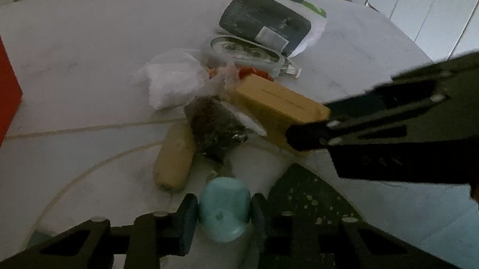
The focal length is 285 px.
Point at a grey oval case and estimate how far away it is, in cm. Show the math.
Location: (249, 55)
Edge pixels: (210, 41), (298, 73)
Apparent size = sqrt((298 - 210)**2 + (73 - 41)**2) = 94 px
Actual size ~ 9.1 cm
Depth = focal length * actual size / apparent size = 285 * 9.1 / 94 = 27.6 cm
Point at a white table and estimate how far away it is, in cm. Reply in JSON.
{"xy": [82, 31], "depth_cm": 28.8}
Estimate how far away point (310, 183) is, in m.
0.194
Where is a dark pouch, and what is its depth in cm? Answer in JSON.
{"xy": [264, 17], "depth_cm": 27.7}
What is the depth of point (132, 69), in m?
0.251
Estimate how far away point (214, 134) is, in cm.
17.1
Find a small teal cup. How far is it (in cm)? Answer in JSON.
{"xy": [224, 214], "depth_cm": 13.9}
